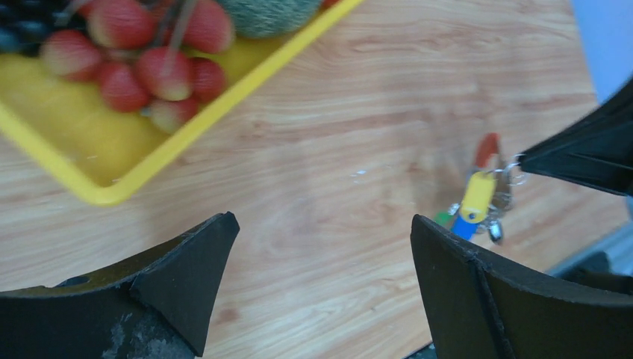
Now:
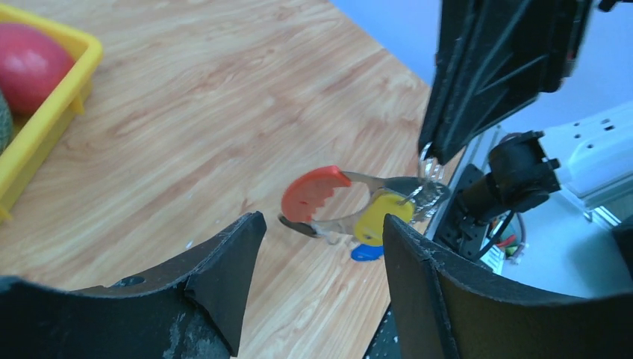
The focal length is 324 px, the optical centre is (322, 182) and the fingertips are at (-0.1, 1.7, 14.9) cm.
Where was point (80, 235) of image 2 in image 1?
[300, 117]
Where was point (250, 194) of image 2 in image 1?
[420, 160]
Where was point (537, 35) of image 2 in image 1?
out of view
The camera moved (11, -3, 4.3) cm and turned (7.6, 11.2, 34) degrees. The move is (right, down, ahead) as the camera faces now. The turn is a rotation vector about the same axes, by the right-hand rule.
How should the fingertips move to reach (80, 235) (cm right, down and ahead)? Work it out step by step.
Match in image 1: (300, 117)
Lens distortion: small
With the camera's turn undone = (300, 117) rotated by (-7.6, -11.2, -34) degrees = (218, 199)
Disparity in x = 218 − 80 = 138 px
Pixels from centre = 218 − 322 = -104 px
Depth = (focal length × move right − pixels from centre × move ahead) ÷ disparity = (324 × 11 − (-104) × 4.3) ÷ 138 = (3564 − (-447.2)) ÷ 138 = 4011.2 ÷ 138 = 29.1 cm
Right of the camera ≈ -22.0 cm
Down from the camera ≈ 4.9 cm
Offset = (right, down, depth) − fingertips = (-22.0, 4.9, 29.1) − (-0.1, 1.7, 14.9) = (-21.9, 3.2, 14.2) cm
Is that point where the fingertips would close? no
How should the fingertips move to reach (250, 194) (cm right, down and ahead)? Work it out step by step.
Match in image 1: (420, 160)
Lens distortion: small
With the camera's turn undone = (420, 160) rotated by (-7.6, -11.2, -34) degrees = (341, 170)
Disparity in x = 341 − 250 = 91 px
Pixels from centre = 341 − 322 = 19 px
Depth = (focal length × move right − pixels from centre × move ahead) ÷ disparity = (324 × 11 − 19 × 4.3) ÷ 91 = (3564 − 81.7) ÷ 91 = 3482.3 ÷ 91 = 38.3 cm
Right of the camera = (x − centre x) × depth ÷ focal length = (250 − 322) × 38.3 ÷ 324 = -8.5 cm
Down from the camera = (y − centre y) × depth ÷ focal length = (194 − 182) × 38.3 ÷ 324 = 1.4 cm
Offset = (right, down, depth) − fingertips = (-8.5, 1.4, 38.3) − (-0.1, 1.7, 14.9) = (-8.4, -0.3, 23.4) cm
Is that point where the fingertips would close? no
